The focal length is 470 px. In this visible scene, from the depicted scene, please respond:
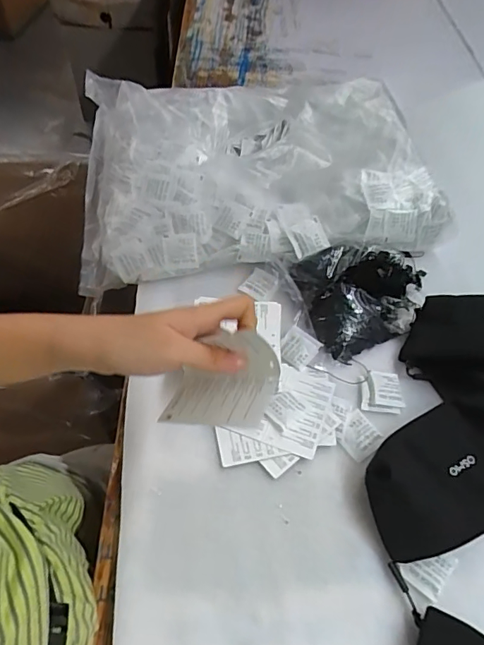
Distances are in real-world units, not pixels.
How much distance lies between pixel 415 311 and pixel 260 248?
19.7cm

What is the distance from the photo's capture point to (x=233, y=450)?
0.446 m

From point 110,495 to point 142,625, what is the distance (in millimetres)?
108

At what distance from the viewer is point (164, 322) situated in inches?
12.67

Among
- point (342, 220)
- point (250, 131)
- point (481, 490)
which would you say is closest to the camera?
point (481, 490)

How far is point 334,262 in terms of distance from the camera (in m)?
0.542

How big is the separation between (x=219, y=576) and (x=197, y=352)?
19.6cm

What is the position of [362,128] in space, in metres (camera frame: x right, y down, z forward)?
(0.178, -0.287, 0.700)

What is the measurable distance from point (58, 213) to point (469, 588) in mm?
928

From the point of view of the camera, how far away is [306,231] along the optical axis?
1.837 feet

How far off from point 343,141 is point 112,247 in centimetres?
36.8

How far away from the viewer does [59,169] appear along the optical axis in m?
0.951

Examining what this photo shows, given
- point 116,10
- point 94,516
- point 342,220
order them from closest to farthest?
point 94,516 → point 342,220 → point 116,10

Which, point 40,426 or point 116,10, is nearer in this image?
point 40,426

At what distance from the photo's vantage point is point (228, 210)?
1.853 feet

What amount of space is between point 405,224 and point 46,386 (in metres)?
0.531

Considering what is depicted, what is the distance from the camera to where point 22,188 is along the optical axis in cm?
94.6

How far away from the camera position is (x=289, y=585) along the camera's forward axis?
0.387 m

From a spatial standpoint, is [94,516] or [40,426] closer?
[94,516]

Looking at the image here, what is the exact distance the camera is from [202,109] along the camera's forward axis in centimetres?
67.6

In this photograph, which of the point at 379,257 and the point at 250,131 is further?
the point at 250,131

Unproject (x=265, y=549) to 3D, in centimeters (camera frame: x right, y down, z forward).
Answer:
(2.0, 19.3, 40.2)

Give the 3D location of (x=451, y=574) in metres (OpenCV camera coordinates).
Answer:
(0.177, 0.213, 0.399)
